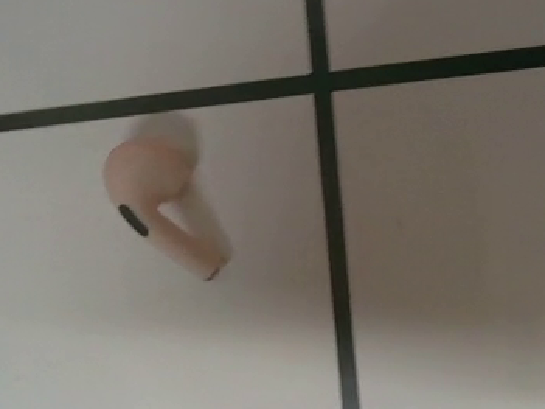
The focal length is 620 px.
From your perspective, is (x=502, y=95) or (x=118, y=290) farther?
(x=118, y=290)

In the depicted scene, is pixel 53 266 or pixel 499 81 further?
pixel 53 266

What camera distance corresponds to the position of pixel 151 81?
13.4 centimetres

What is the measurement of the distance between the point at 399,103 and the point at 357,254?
31 mm

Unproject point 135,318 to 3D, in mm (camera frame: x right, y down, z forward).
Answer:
(-31, 26, 139)

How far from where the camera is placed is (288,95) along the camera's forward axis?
0.127 m

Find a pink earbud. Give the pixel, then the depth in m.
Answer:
(142, 176), 0.127 m

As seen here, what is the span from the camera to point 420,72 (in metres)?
0.120

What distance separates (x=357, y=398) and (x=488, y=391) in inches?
1.07

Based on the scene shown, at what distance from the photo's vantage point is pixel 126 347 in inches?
5.54

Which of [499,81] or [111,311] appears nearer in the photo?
[499,81]

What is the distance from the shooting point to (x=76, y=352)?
144 mm

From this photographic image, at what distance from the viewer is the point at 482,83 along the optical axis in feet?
0.385

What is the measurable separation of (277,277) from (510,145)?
0.054 metres

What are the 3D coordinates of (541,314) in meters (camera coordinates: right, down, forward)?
(0.053, 0.022, 0.118)

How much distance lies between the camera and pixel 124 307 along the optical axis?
0.140 m

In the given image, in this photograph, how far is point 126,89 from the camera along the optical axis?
135mm

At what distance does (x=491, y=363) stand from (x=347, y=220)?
0.136 feet
